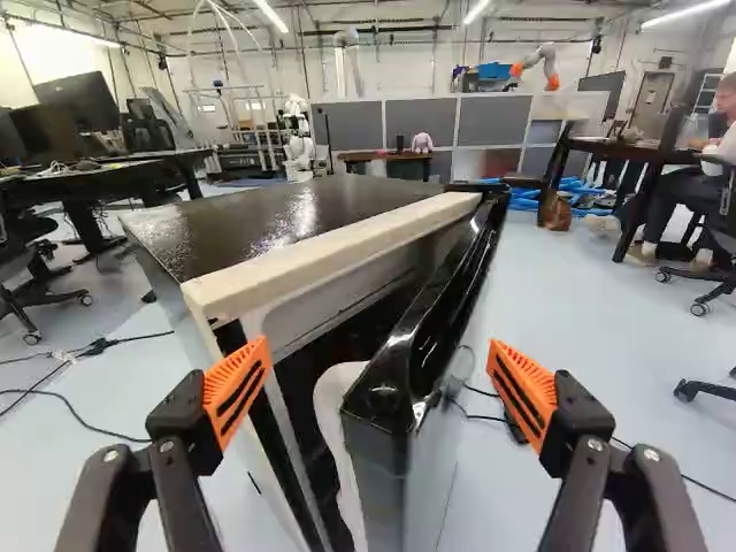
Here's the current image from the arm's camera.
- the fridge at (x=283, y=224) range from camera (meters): 0.33
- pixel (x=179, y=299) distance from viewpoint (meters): 0.24
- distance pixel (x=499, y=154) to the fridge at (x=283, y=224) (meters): 3.90
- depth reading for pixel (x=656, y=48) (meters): 5.22
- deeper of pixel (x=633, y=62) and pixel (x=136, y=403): pixel (x=633, y=62)
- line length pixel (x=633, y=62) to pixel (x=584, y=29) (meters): 1.24
